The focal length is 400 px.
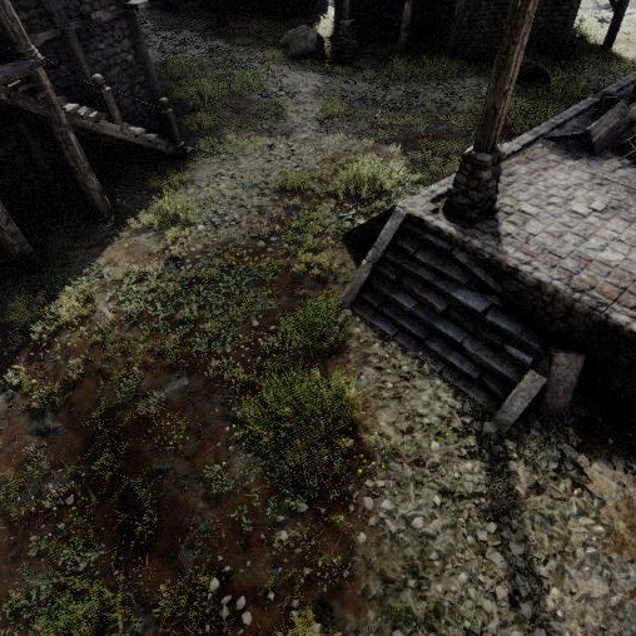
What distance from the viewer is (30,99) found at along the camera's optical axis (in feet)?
28.2

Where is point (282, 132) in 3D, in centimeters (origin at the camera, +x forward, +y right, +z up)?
(1436, -129, 671)

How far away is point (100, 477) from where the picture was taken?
21.8 ft

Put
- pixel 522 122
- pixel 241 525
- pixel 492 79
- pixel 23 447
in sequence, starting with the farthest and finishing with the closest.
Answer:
pixel 522 122 > pixel 23 447 > pixel 492 79 > pixel 241 525

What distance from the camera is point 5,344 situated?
8.37m

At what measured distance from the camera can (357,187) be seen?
37.0 feet

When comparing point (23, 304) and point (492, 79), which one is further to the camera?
point (23, 304)

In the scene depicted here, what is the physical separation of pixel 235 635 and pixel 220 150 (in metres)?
13.0

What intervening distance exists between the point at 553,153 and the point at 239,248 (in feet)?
25.5

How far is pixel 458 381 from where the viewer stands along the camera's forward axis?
7.04m

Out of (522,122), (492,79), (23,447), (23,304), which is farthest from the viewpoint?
(522,122)

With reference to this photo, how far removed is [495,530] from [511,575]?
1.69 feet

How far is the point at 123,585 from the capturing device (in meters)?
5.78

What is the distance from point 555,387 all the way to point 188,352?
6.46 meters

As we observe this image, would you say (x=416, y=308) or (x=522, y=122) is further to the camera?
(x=522, y=122)

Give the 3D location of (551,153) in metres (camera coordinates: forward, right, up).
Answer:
(9.36, 5.46, 3.86)

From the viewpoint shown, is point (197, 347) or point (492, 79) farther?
point (197, 347)

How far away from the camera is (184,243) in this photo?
10.1m

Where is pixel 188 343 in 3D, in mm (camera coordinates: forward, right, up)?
(7918, -2566, -502)

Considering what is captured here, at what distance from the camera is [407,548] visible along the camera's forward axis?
5375 mm

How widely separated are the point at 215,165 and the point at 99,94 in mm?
3657

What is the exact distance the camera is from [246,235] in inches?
402

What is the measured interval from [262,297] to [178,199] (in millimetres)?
5017
